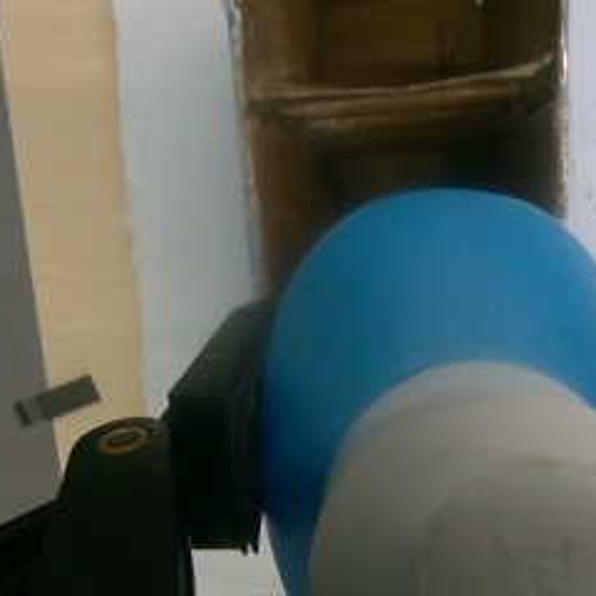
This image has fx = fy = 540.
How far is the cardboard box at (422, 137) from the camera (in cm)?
17.4
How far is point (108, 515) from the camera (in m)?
0.06
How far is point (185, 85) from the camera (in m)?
0.34
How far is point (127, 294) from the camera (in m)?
0.37
